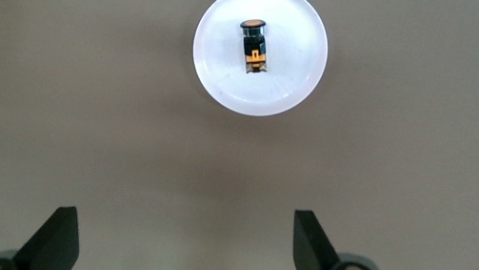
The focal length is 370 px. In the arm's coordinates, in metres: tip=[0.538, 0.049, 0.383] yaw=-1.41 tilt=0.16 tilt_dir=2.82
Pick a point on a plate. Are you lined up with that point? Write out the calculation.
Plate: at (295, 59)
Where the gripper would land: (223, 59)
Offset right in the picture ≈ 0.101 m
Offset up in the picture ≈ 0.000 m
Picture right, in the arm's axes = (cos(yaw), sin(yaw)) = (cos(-1.41), sin(-1.41)) = (0.160, -0.987)
Picture up, in the arm's axes = (-sin(yaw), cos(yaw)) = (0.987, 0.160)
Move = offset right * picture right + offset up * picture up = 0.101 * (0.160, -0.987) + 0.000 * (0.987, 0.160) = (0.016, -0.100) m
Goal = tip + move = (0.538, 0.049) + (0.016, -0.100) = (0.554, -0.051) m
Length of the move = sqrt(0.016^2 + (-0.100)^2) = 0.101 m
Lined up (within 0.02 m)? 0.101 >= 0.02, so no
